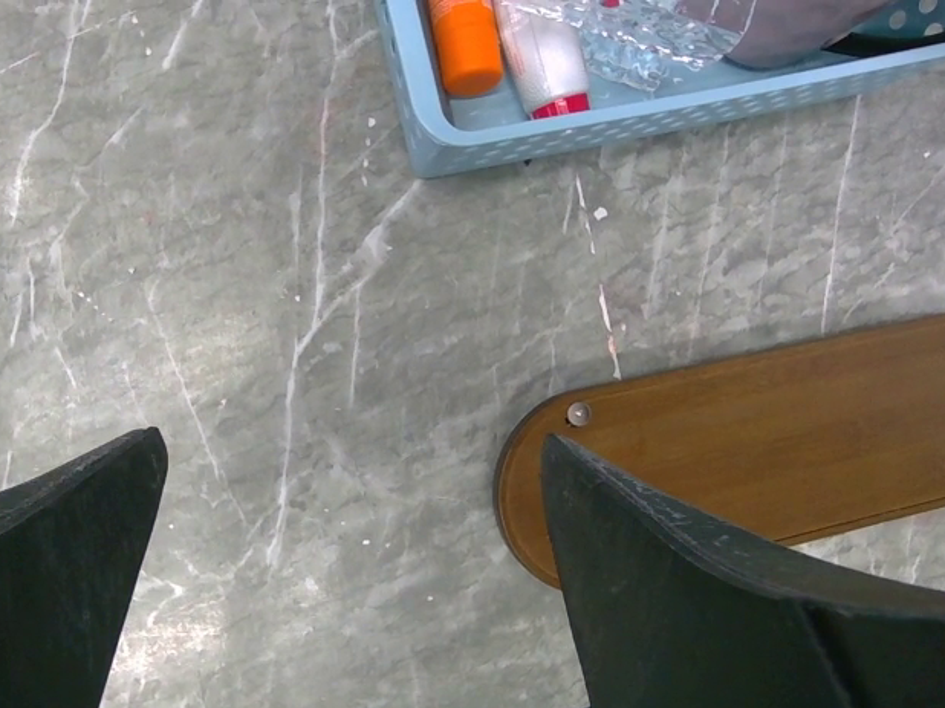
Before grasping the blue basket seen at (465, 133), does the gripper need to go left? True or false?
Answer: False
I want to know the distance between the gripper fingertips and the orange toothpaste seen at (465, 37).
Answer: 23.7 centimeters
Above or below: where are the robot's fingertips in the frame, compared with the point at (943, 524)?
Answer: Above
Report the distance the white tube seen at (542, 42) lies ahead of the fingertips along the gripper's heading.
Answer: 23.6 centimeters
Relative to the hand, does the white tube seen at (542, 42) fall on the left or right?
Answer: Right
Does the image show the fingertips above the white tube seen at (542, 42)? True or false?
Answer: False
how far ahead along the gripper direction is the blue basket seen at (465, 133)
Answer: 14.8 centimeters
